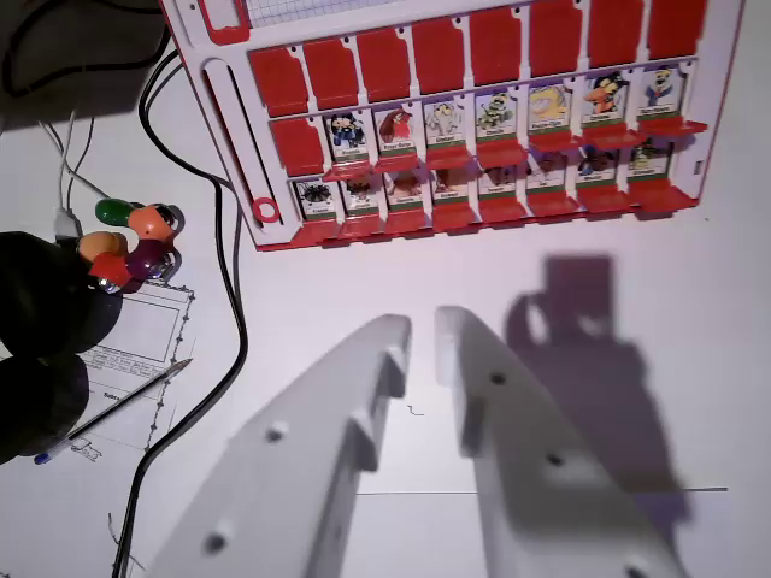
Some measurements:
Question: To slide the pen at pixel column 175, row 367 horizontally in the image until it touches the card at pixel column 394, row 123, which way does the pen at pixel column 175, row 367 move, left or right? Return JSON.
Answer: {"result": "right"}

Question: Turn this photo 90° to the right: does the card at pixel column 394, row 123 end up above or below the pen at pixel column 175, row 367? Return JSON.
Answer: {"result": "below"}

